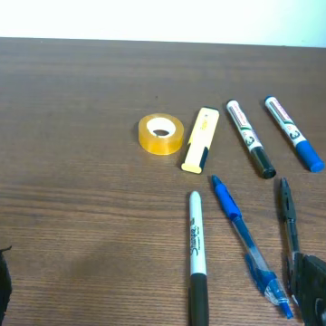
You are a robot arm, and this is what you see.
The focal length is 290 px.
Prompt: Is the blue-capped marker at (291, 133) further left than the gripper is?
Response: no

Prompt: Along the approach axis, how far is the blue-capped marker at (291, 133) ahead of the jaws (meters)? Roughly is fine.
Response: Roughly 0.27 m.

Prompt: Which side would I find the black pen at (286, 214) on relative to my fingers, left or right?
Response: Right, judging by the image.

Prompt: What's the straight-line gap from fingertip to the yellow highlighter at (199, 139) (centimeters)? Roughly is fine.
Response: Something like 26 cm.

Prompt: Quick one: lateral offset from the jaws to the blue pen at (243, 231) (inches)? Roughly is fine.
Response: That's 3 in to the right.

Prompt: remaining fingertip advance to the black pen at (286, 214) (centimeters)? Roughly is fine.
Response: 16 cm or so.

